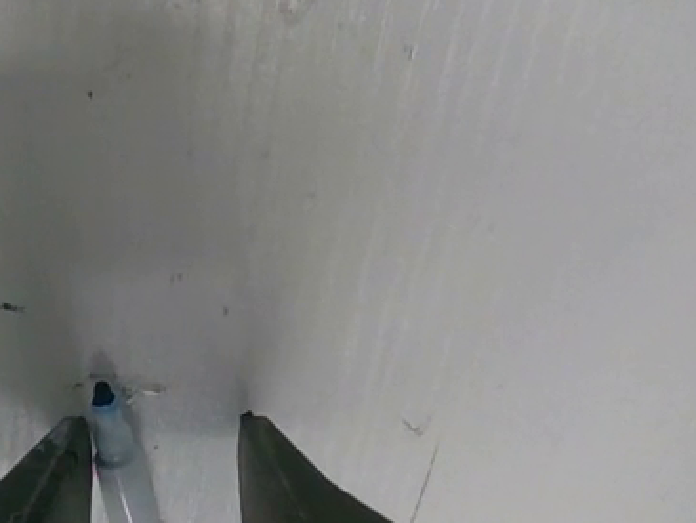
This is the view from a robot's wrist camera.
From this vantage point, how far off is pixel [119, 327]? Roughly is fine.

0.14 m.

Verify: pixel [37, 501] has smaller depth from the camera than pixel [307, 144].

Yes.

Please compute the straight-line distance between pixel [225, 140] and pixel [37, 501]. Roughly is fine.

0.07 m.

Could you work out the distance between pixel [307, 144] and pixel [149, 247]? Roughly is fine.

0.03 m.

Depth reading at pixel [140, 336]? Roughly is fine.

0.14 m.

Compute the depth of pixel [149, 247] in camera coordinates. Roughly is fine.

0.14 m.

